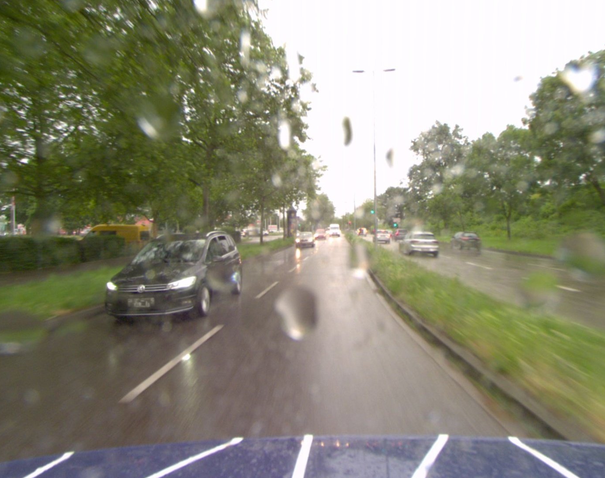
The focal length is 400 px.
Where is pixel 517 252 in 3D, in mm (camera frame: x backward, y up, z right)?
(-27782, -915, 15082)

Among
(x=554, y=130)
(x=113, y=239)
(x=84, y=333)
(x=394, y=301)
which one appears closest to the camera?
(x=84, y=333)

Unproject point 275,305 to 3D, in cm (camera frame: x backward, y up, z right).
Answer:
(-929, -154, -62)

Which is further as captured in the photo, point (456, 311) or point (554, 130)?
point (554, 130)

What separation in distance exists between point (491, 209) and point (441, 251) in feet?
59.3

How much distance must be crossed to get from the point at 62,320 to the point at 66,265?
50.9ft

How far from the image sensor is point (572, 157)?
22.4 metres

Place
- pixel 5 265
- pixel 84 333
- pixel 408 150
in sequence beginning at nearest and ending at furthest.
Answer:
1. pixel 84 333
2. pixel 5 265
3. pixel 408 150

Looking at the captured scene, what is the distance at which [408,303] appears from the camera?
7845 millimetres

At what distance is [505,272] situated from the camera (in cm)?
1567

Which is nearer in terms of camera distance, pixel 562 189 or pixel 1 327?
pixel 1 327

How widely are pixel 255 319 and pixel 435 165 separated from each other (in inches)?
2764

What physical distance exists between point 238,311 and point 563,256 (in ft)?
69.4

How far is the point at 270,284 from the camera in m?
12.9

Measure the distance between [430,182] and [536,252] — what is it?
165 ft

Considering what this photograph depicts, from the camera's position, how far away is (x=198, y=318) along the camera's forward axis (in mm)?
7395

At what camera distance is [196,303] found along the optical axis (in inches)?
284

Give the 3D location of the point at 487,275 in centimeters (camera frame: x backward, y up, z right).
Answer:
(-1466, -133, 685)

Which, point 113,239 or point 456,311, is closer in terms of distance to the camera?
point 456,311

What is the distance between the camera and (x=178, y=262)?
31.4 feet

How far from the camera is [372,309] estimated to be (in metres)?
8.58

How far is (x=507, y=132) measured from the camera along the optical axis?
3577cm

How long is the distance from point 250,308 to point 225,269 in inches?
43.7
